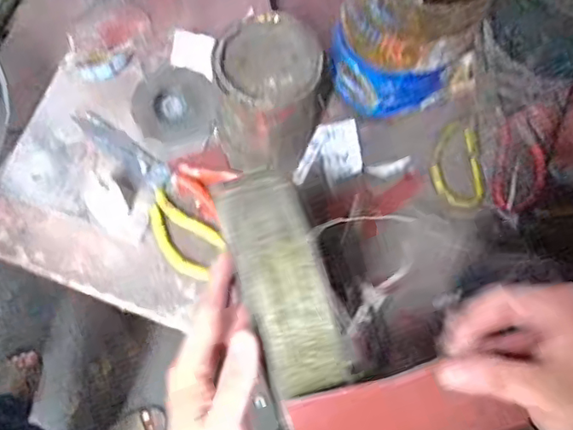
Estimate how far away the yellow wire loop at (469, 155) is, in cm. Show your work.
Endpoints: (451, 123), (465, 210)
Real size ≈ 9.0 cm
Size in the image = √((465 − 451)² + (210 − 123)²) = 88 px
Focal length ≈ 580 px
Depth = focal length × real size ÷ size in the image = 580 × 9.0 ÷ 88 = 59.3 cm
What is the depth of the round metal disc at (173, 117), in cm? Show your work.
Endpoints: (173, 66), (173, 158)
Real size ≈ 9.7 cm
Size in the image = 158 − 66 = 92 px
Depth = focal length × real size ÷ size in the image = 580 × 9.7 ÷ 92 = 61.2 cm
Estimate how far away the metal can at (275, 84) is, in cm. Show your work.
Endpoints: (271, 12), (271, 171)
Real size ≈ 15.1 cm
Size in the image = 171 − 12 = 159 px
Depth = focal length × real size ÷ size in the image = 580 × 15.1 ÷ 159 = 55.1 cm
